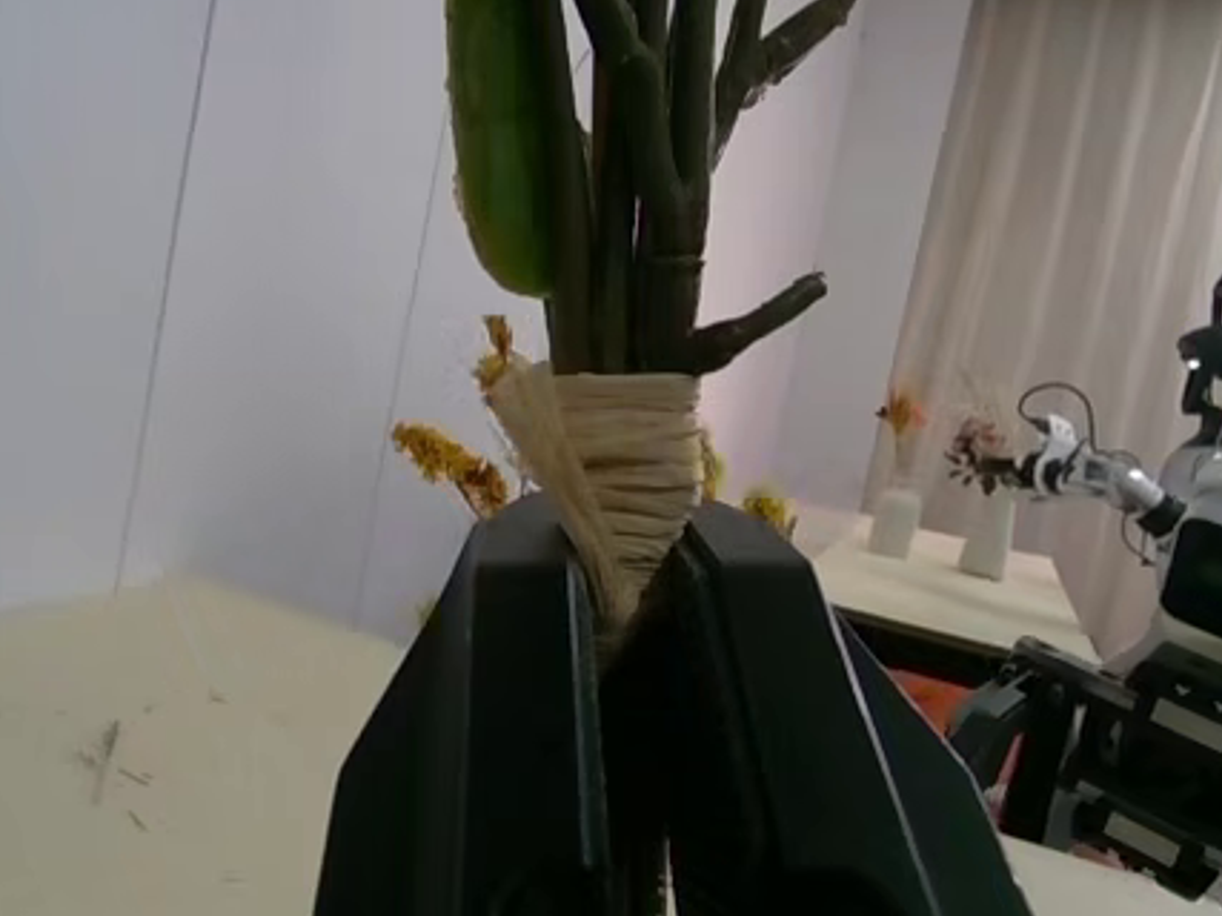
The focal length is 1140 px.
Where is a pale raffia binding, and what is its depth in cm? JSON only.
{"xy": [602, 470], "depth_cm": 8.3}
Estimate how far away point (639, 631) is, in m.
0.08
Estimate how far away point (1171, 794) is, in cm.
27.8
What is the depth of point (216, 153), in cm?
72.6
